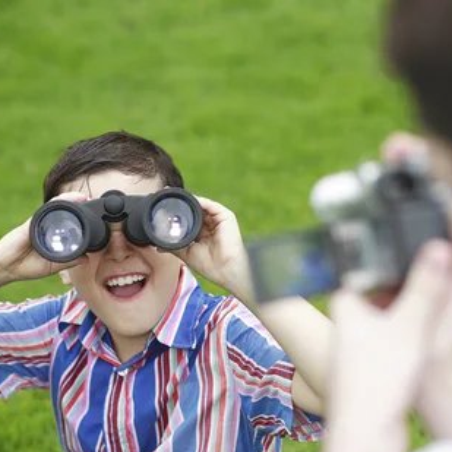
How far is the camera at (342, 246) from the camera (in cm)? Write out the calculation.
Edges: (246, 254), (447, 214)
Real size ≈ 15.5 cm
Apparent size = √((447 - 246)² + (254 - 214)²) = 205 px
Focal length ≈ 2010 px
Distance from the camera = focal length × real size / apparent size = 2010 × 15.5 / 205 = 152.0 cm
